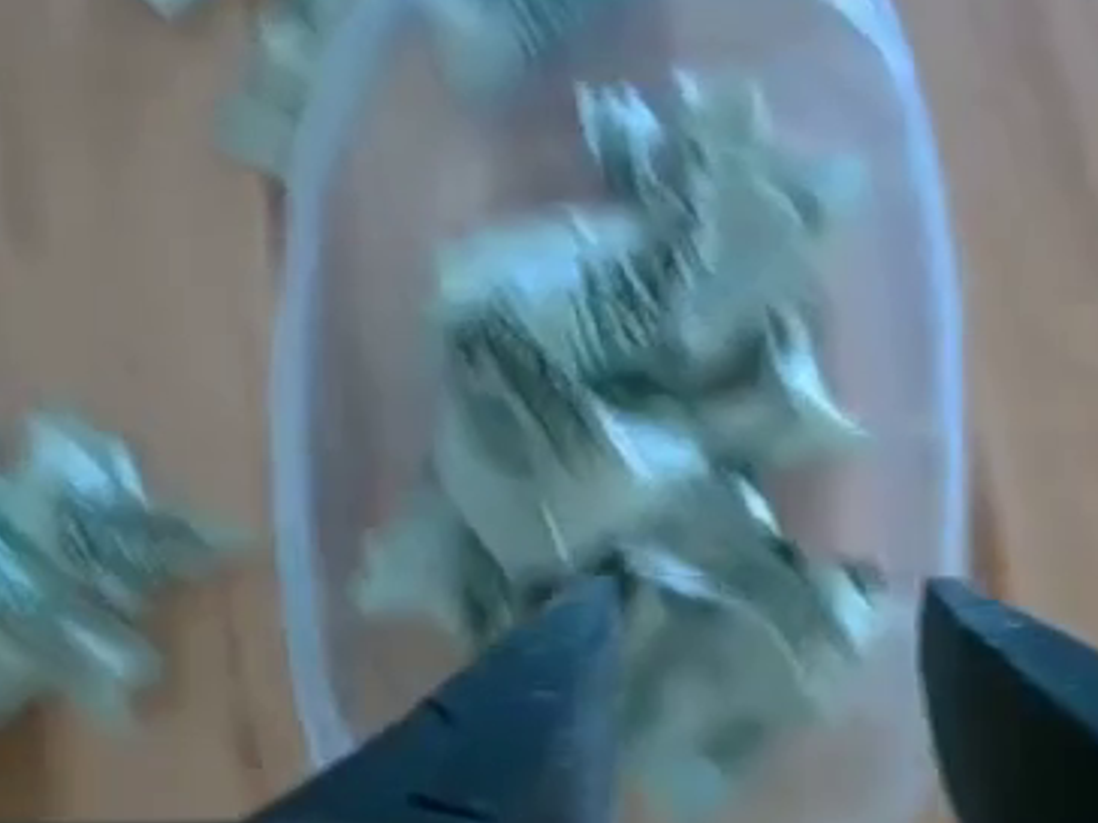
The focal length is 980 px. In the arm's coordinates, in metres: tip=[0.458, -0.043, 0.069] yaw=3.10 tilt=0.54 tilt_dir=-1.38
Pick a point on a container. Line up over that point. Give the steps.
Container: at (426, 158)
Where the gripper would land: (791, 611)
Gap right in the picture ≈ -0.072 m
Gap up in the picture ≈ 0.090 m
Picture right, in the arm's axes = (cos(yaw), sin(yaw)) = (cos(3.10), sin(3.10)) = (-0.999, 0.042)
Picture up, in the arm's axes = (-sin(yaw), cos(yaw)) = (-0.042, -0.999)
Move = gap right * picture right + gap up * picture up = -0.072 * (-0.999, 0.042) + 0.090 * (-0.042, -0.999) = (0.068, -0.093) m
New position = tip + move = (0.458, -0.043) + (0.068, -0.093) = (0.526, -0.136) m
Distance to move = sqrt(0.068^2 + (-0.093)^2) = 0.115 m
Lined up before the move (within 0.02 m)? 0.115 >= 0.02, so no
